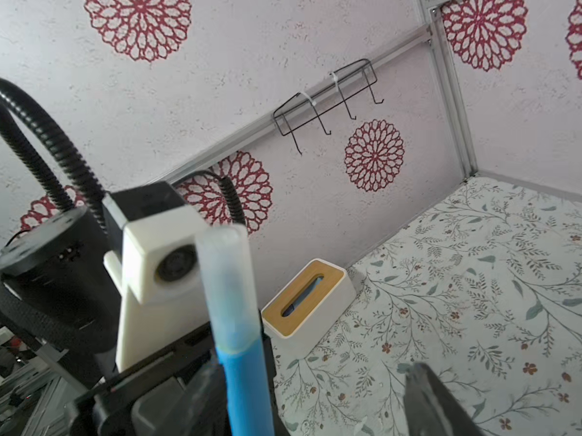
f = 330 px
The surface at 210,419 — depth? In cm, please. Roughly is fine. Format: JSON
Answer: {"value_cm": 9}
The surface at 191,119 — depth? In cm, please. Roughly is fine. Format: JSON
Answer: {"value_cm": 65}
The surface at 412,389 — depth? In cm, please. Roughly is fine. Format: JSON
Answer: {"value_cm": 9}
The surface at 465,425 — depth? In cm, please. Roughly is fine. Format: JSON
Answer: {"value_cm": 7}
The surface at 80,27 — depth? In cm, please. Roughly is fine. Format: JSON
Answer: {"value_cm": 56}
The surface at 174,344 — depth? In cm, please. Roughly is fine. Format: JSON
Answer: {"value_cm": 18}
